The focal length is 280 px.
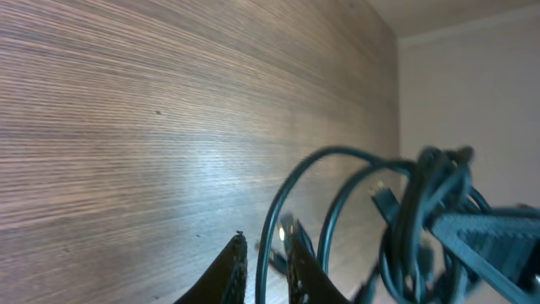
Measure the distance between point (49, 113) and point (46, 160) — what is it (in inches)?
1.17

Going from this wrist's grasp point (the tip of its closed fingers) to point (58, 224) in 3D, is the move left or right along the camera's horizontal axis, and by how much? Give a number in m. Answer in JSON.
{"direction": "left", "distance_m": 0.134}

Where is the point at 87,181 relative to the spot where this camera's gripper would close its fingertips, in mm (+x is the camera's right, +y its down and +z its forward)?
(-124, -14, 90)

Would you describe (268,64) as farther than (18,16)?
Yes

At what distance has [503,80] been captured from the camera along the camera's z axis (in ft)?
2.211

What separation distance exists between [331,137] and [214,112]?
0.253m

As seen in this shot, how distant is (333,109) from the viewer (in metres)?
0.479

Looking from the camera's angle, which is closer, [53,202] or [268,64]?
[53,202]

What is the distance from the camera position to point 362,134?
584mm

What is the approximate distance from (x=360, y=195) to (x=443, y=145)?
14.25 inches

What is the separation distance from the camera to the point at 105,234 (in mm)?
194

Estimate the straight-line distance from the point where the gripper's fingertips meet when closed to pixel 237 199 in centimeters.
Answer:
20.4

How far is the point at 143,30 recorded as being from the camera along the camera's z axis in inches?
8.56

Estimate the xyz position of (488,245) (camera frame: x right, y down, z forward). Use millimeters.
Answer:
(141, 60, 174)

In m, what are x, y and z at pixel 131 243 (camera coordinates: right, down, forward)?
(-0.106, 0.069, 0.208)

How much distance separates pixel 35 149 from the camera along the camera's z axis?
0.164 meters

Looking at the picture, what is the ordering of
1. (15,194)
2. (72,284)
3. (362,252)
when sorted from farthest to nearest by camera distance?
(362,252) → (72,284) → (15,194)

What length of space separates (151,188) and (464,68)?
83.6 cm

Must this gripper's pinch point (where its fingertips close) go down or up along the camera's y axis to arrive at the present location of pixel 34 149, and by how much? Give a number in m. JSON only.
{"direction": "up", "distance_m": 0.035}

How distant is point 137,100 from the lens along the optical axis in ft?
0.698

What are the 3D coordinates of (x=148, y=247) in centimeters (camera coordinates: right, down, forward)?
(-9.8, 7.6, 21.8)

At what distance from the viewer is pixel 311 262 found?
7.2 cm

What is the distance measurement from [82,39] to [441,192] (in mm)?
263

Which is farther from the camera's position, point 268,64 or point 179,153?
point 268,64

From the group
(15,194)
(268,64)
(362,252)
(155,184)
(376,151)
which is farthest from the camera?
(376,151)

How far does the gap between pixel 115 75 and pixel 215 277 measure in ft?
0.627

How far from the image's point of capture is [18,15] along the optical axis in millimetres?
159
